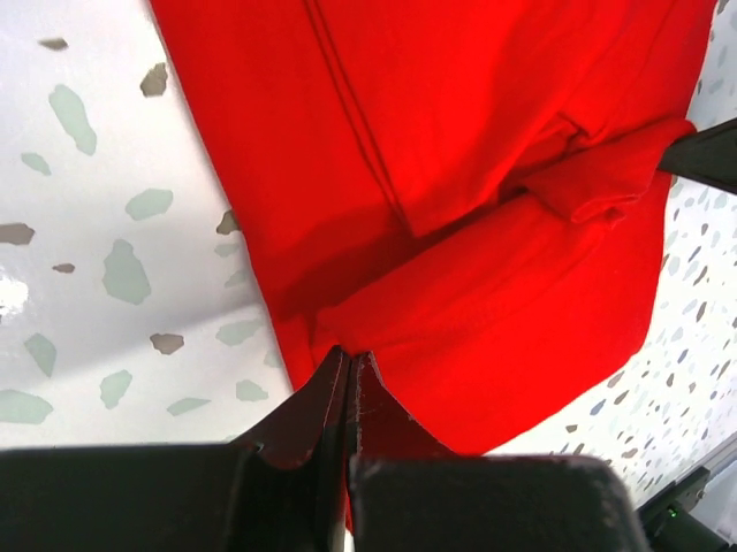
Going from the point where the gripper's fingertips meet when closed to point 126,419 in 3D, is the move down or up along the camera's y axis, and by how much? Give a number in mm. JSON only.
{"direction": "down", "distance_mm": 26}

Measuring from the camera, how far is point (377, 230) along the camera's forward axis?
17.7 cm

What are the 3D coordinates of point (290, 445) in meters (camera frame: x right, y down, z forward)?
(-0.014, 0.027, 0.072)

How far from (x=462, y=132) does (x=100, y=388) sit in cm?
15.7

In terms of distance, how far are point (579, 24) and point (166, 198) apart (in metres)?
0.162

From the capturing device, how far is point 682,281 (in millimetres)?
350

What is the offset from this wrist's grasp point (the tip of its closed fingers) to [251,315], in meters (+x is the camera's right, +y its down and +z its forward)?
(-0.039, -0.011, 0.021)

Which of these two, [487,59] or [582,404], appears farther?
[582,404]

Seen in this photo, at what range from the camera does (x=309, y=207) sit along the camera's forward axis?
160 millimetres

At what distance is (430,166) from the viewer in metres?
0.168

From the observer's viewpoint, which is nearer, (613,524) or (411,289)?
(613,524)

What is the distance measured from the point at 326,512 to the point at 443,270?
0.117 metres

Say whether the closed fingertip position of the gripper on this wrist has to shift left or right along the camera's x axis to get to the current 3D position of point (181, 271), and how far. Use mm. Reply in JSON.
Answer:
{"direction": "left", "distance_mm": 57}

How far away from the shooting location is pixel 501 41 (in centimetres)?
16.6

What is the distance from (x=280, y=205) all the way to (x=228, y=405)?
84mm

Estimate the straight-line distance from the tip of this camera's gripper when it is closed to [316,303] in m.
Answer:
0.034

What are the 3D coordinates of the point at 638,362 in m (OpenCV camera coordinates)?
(0.215, 0.068, 0.364)

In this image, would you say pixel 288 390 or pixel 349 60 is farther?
pixel 288 390

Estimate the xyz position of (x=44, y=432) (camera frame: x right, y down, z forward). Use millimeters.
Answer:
(-110, 51, 147)

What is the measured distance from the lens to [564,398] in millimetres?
292

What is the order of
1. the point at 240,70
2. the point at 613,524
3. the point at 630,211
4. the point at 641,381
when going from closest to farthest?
the point at 613,524 < the point at 240,70 < the point at 630,211 < the point at 641,381

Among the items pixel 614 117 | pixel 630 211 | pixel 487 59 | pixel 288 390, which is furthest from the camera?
pixel 630 211

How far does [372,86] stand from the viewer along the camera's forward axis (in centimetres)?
15.1

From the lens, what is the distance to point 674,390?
1.416 ft

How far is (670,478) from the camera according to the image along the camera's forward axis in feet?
1.762

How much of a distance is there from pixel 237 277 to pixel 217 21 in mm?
81

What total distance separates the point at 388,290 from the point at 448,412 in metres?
0.100
